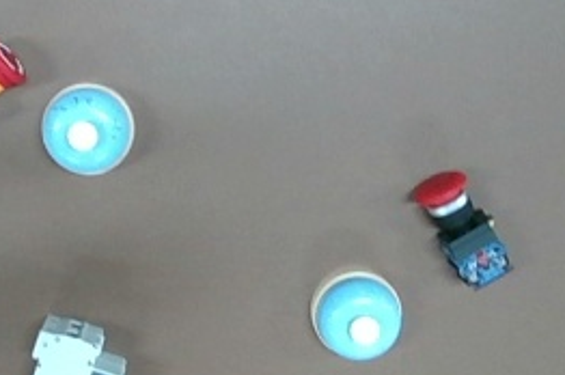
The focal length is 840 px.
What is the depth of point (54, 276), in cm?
60.6
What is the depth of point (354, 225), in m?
0.60
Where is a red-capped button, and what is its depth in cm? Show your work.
Pixel: (443, 186)
Opposite edges: (416, 204), (464, 175)
Apparent size = √((464 - 416)² + (204 - 175)²) = 56 px
Actual size ≈ 3.8 cm
Distance = focal length · actual size / apparent size = 840 · 3.8 / 56 = 57.0 cm
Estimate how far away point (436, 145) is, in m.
0.59
